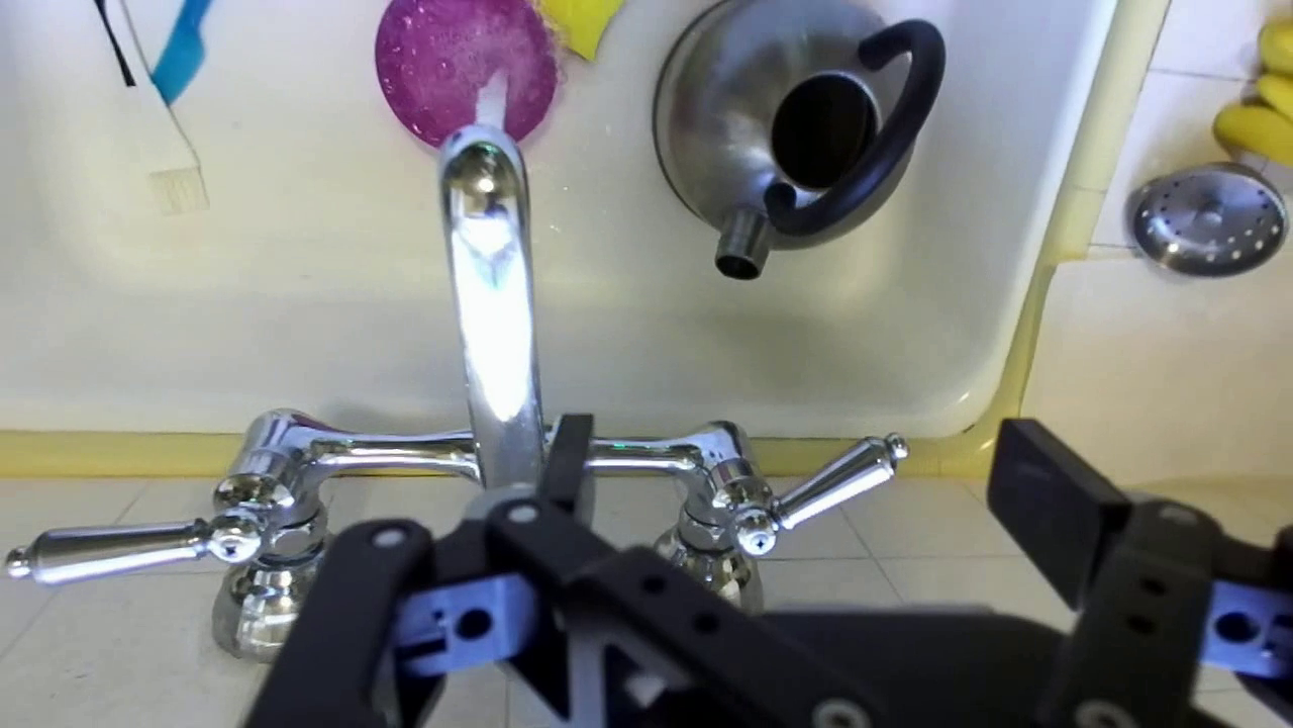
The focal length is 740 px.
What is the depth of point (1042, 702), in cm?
7.2
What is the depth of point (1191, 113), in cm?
47.3
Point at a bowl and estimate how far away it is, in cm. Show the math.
Location: (444, 76)
Opposite edges: (377, 74), (558, 74)
Size in the image = 558 - 377 = 181 px
Real size ≈ 12.7 cm
Depth = focal length * real size / size in the image = 740 * 12.7 / 181 = 51.9 cm
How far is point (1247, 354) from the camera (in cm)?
54.8
